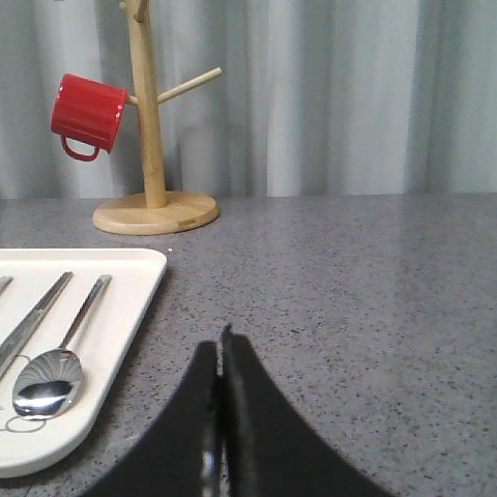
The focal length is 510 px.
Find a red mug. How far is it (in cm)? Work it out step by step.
Position in the image: (87, 113)
Edge pixels: (53, 110), (118, 129)
Size in the image = √((118 − 53)² + (129 − 110)²) = 68 px
Physical size ≈ 6.7 cm
Depth = focal length × physical size ÷ size in the image = 510 × 6.7 ÷ 68 = 50.2 cm
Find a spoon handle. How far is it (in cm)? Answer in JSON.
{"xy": [104, 280], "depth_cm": 43.0}
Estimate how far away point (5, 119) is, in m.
0.69
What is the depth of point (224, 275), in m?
0.44
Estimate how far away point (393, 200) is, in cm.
63.6
